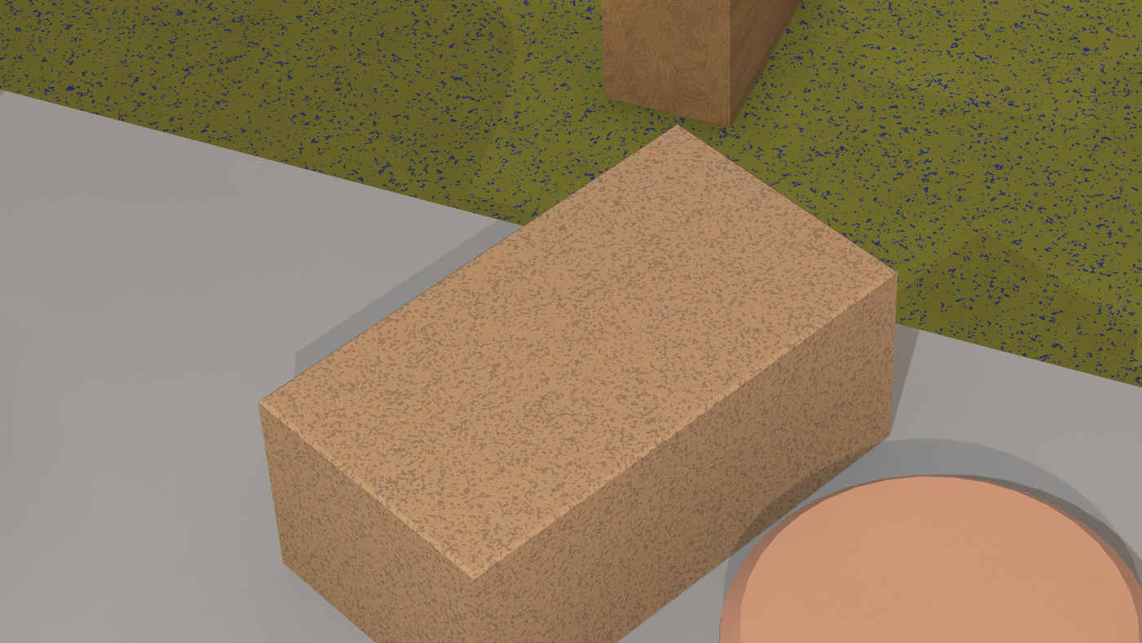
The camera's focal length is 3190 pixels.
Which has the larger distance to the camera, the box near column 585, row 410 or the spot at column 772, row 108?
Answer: The spot at column 772, row 108
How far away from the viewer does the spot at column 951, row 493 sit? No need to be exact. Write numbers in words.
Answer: Six hundred forty-two millimetres
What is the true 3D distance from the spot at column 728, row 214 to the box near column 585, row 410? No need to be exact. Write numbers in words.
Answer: Sixty-four millimetres
